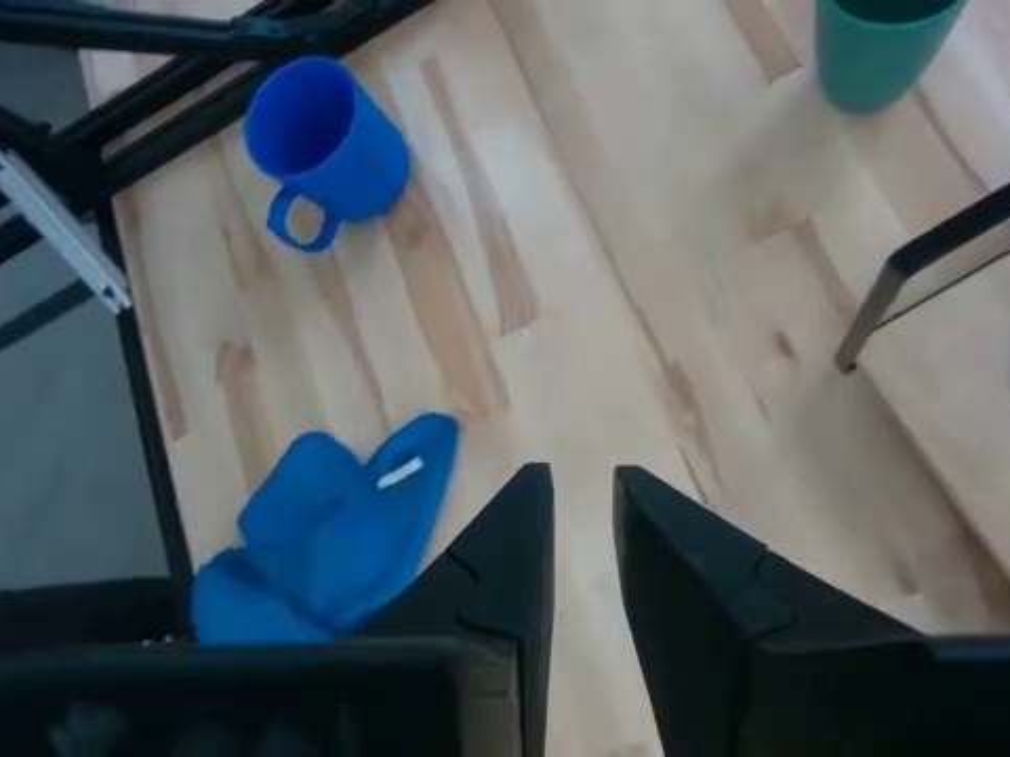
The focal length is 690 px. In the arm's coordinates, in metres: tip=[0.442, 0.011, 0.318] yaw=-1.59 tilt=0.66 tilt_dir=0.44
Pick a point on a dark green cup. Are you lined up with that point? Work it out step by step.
Dark green cup: at (880, 34)
Where the gripper would land if lowered vertically: (727, 523)
Error right in the picture ≈ 0.093 m
Error up in the picture ≈ 0.236 m
Picture right, in the arm's axes = (cos(yaw), sin(yaw)) = (cos(-1.59), sin(-1.59)) = (-0.019, -1.000)
Picture up, in the arm's axes = (-sin(yaw), cos(yaw)) = (1.000, -0.019)
Move = error right × picture right + error up × picture up = 0.093 × (-0.019, -1.000) + 0.236 × (1.000, -0.019) = (0.234, -0.097) m
New position = tip + move = (0.442, 0.011) + (0.234, -0.097) = (0.676, -0.086) m
Length of the move = √(0.234² + (-0.097)²) = 0.253 m
Lined up (within 0.02 m)? 0.253 ≥ 0.02, so no
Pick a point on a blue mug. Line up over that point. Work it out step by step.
Blue mug: at (306, 101)
Where the gripper would land if lowered vertically: (727, 523)
Error right in the picture ≈ -0.257 m
Error up in the picture ≈ 0.281 m
Picture right, in the arm's axes = (cos(yaw), sin(yaw)) = (cos(-1.59), sin(-1.59)) = (-0.019, -1.000)
Picture up, in the arm's axes = (-sin(yaw), cos(yaw)) = (1.000, -0.019)
Move = error right × picture right + error up × picture up = -0.257 × (-0.019, -1.000) + 0.281 × (1.000, -0.019) = (0.286, 0.252) m
New position = tip + move = (0.442, 0.011) + (0.286, 0.252) = (0.728, 0.263) m
Length of the move = √(0.286² + 0.252²) = 0.381 m
Lined up to begin with (within 0.02 m)? 0.381 ≥ 0.02, so no
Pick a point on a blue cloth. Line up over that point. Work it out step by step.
Blue cloth: at (337, 528)
Where the gripper would land if lowered vertically: (727, 523)
Error right in the picture ≈ -0.250 m
Error up in the picture ≈ -0.004 m
Picture right, in the arm's axes = (cos(yaw), sin(yaw)) = (cos(-1.59), sin(-1.59)) = (-0.019, -1.000)
Picture up, in the arm's axes = (-sin(yaw), cos(yaw)) = (1.000, -0.019)
Move = error right × picture right + error up × picture up = -0.250 × (-0.019, -1.000) + (-0.004) × (1.000, -0.019) = (0.001, 0.250) m
New position = tip + move = (0.442, 0.011) + (0.001, 0.250) = (0.443, 0.261) m
Length of the move = √(0.001² + 0.250²) = 0.250 m
Lined up to begin with (within 0.02 m)? 0.250 ≥ 0.02, so no
